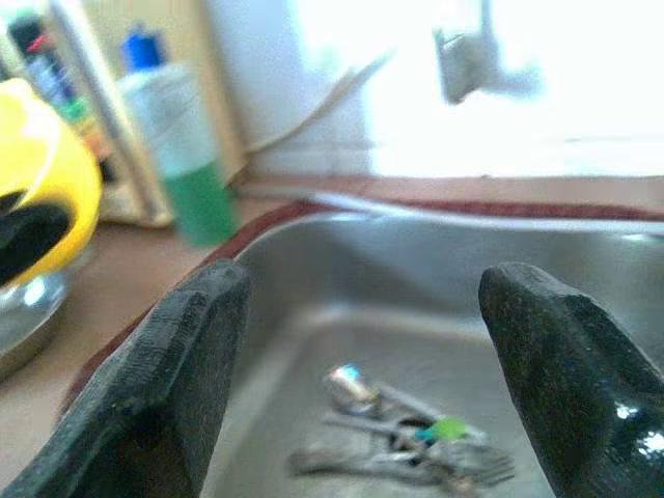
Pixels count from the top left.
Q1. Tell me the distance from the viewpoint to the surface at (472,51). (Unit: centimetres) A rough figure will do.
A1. 39 centimetres

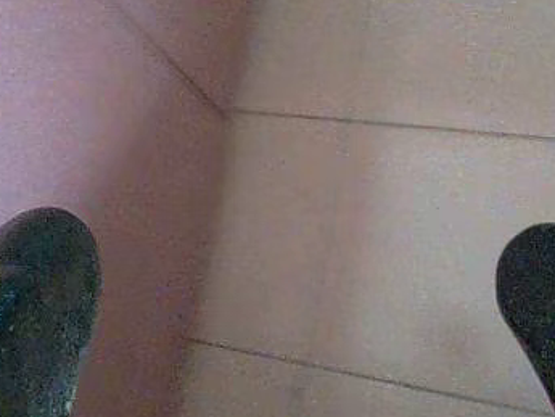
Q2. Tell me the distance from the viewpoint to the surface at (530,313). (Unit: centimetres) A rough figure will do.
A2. 10 centimetres

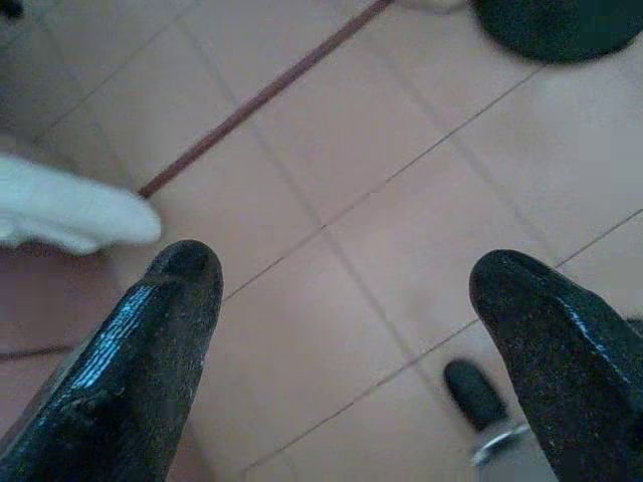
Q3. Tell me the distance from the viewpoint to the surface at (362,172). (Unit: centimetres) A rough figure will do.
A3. 79 centimetres

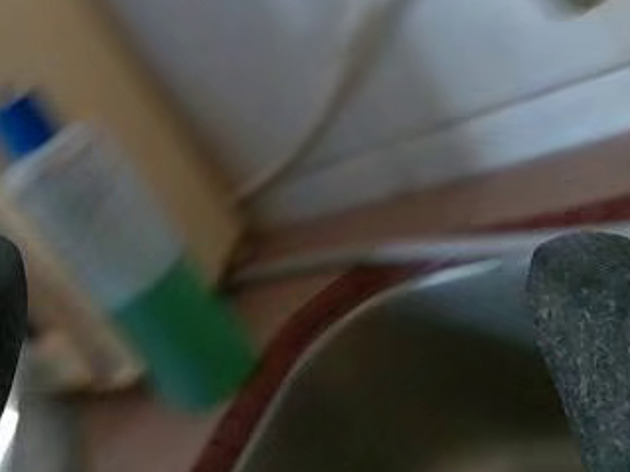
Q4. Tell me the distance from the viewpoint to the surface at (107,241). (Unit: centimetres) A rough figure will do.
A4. 41 centimetres

